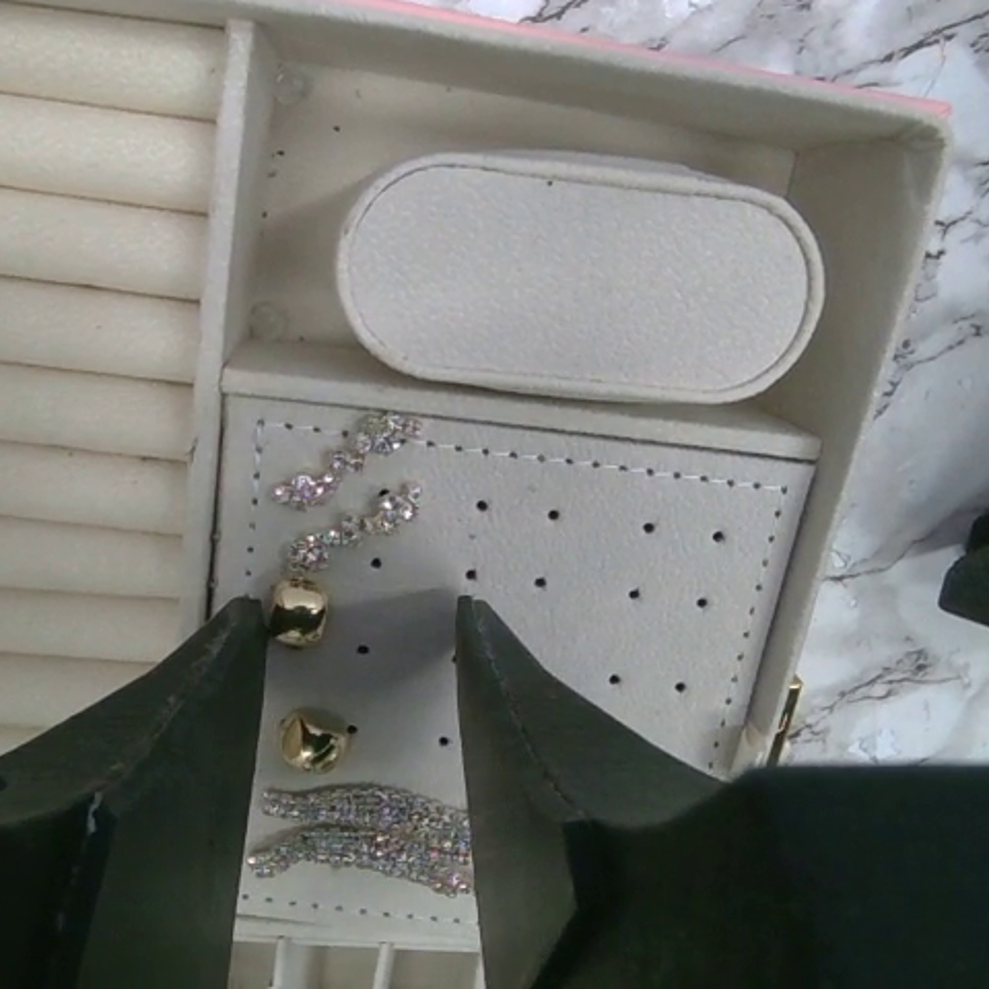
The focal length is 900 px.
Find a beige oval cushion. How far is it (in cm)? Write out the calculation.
Location: (571, 277)
Opposite edges: (338, 258), (821, 295)
Size in the image = sqrt((821 - 338)^2 + (295 - 258)^2) = 484 px
Real size: about 7.1 cm
Distance from the camera = focal length * real size / size in the image = 900 * 7.1 / 484 = 13.2 cm
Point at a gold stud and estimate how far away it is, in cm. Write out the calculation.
Location: (312, 732)
Opposite edges: (281, 734), (345, 750)
Size in the image = sqrt((345 - 281)^2 + (750 - 734)^2) = 66 px
Real size: about 1.2 cm
Distance from the camera = focal length * real size / size in the image = 900 * 1.2 / 66 = 16.4 cm
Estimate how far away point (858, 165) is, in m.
0.139
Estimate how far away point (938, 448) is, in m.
0.233
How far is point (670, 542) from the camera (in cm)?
15.0
